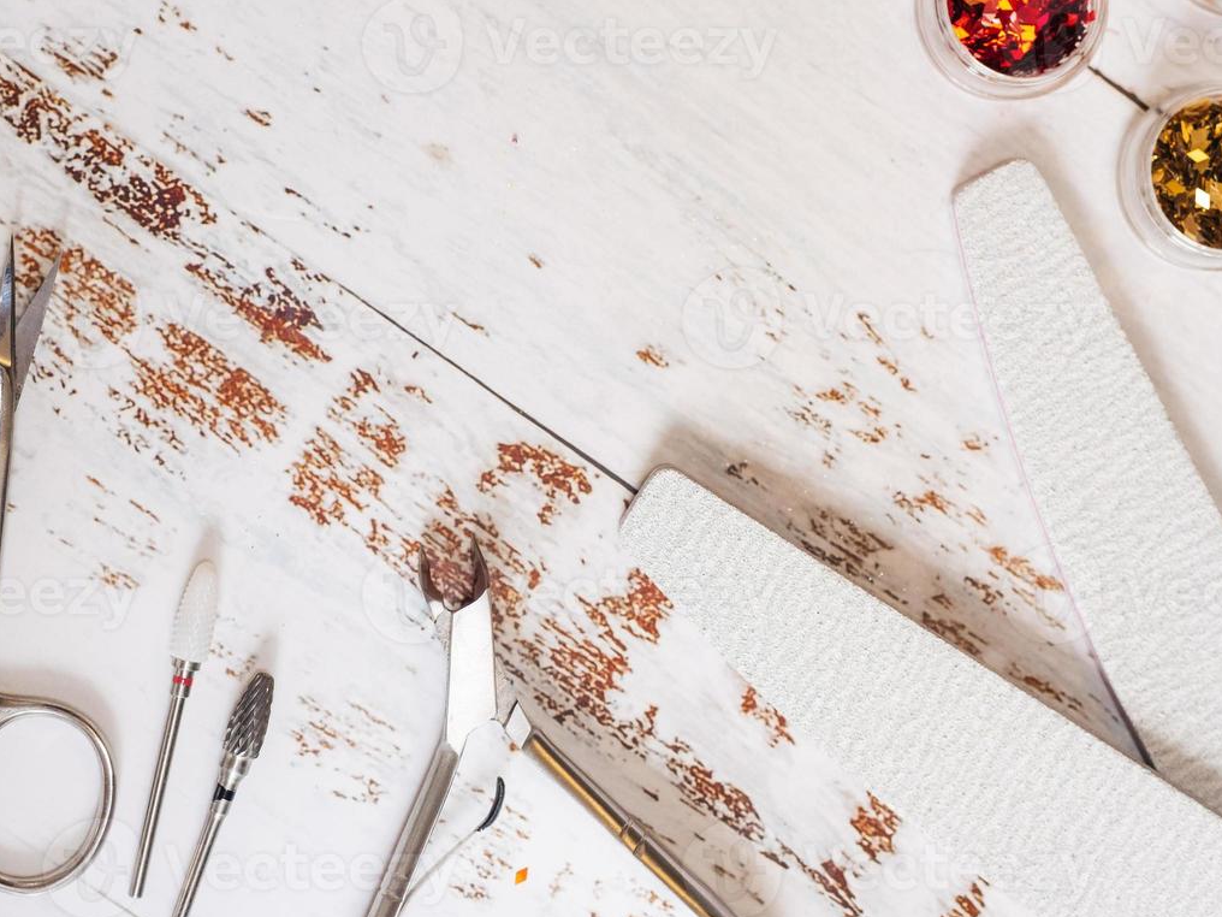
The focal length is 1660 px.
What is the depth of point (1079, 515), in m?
0.233
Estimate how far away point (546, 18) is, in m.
0.237
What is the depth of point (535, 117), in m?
0.238
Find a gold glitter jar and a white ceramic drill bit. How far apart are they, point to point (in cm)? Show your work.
Gold glitter jar: pixel (1214, 178), depth ≈ 22.9 cm
White ceramic drill bit: pixel (182, 681), depth ≈ 23.4 cm
Offset in the image plane ≈ 16.0 cm
Depth offset = 23.4 - 22.9 = 0.5 cm
Distance = sqrt(offset in the image plane^2 + depth offset^2) = sqrt(16.0^2 + 0.5^2) = 16.0 cm
